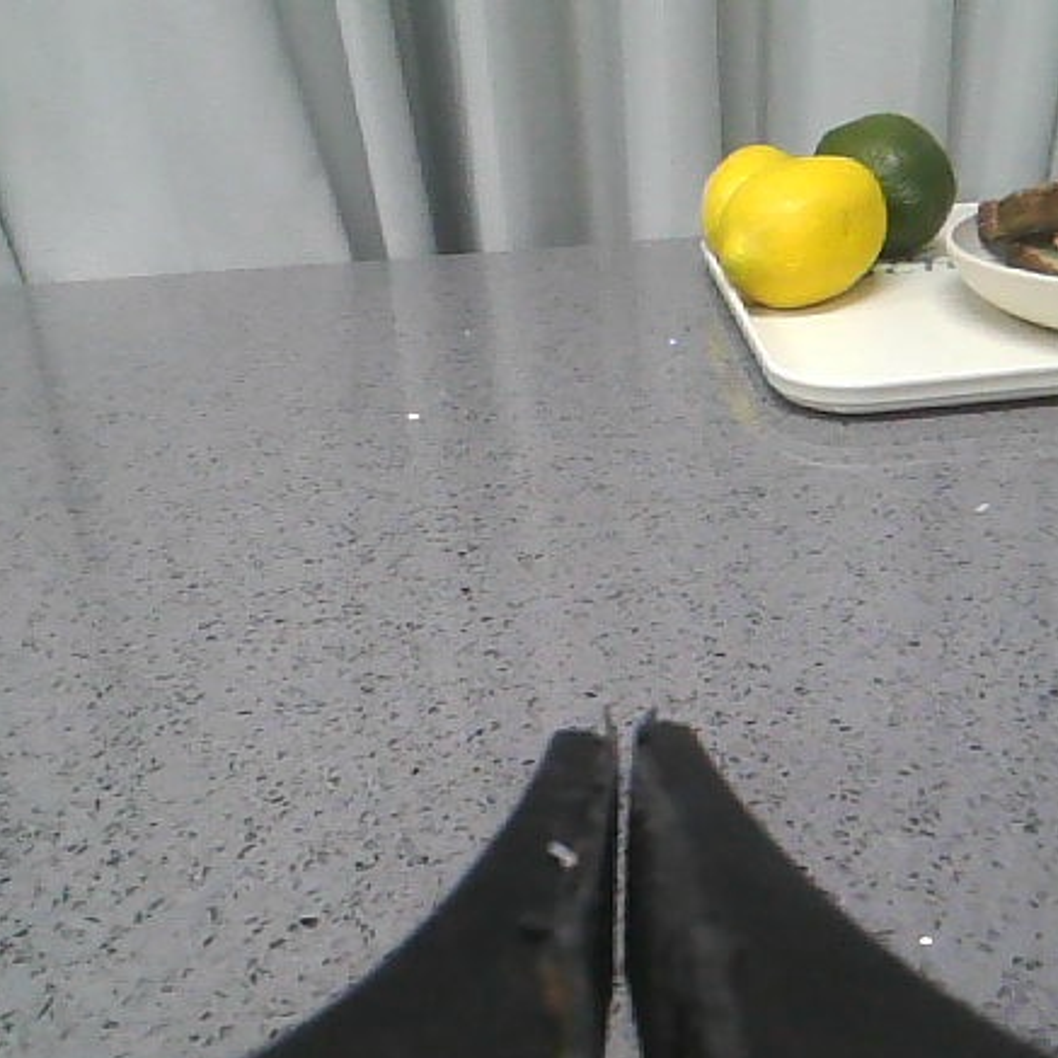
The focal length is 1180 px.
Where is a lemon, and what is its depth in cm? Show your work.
Pixel: (802, 228)
Edge pixels: (717, 232), (884, 232)
Size in the image = 884 - 717 = 167 px
Real size ≈ 7.3 cm
Distance from the camera = focal length * real size / size in the image = 1180 * 7.3 / 167 = 51.6 cm
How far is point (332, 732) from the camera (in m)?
0.265
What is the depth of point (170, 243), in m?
0.679
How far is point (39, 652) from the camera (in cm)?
30.9
